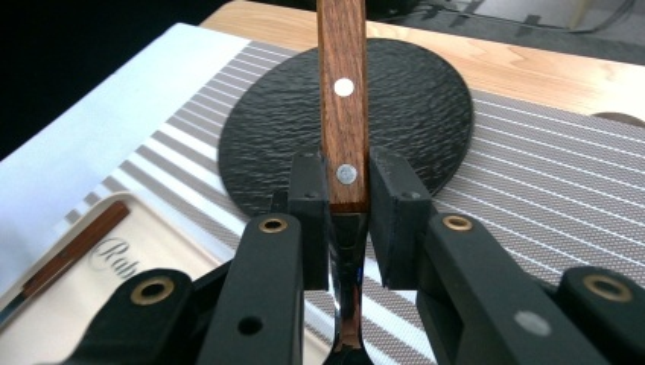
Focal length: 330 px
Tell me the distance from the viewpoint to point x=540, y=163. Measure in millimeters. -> 231 mm
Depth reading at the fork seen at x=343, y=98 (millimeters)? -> 89 mm
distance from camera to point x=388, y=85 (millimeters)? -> 293 mm
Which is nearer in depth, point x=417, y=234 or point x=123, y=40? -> point x=417, y=234
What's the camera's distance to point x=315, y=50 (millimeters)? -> 330 mm
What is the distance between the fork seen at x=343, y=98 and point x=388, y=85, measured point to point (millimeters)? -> 220 mm
